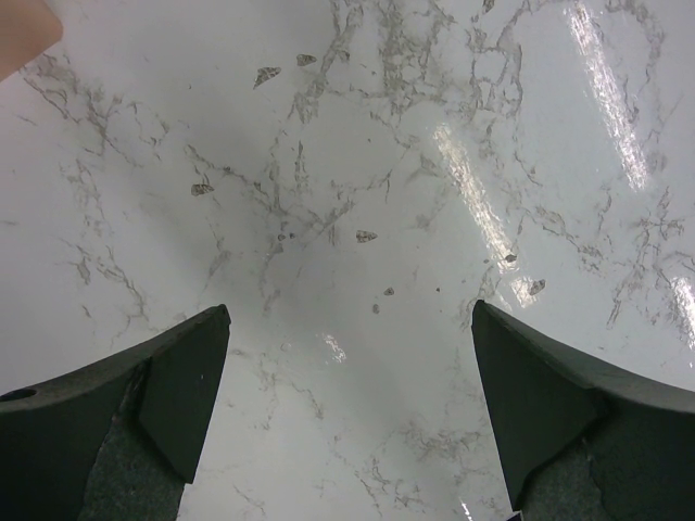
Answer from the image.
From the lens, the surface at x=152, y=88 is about 20 cm away.
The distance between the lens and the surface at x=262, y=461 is 25 cm.
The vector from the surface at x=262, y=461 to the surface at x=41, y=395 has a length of 20 cm.
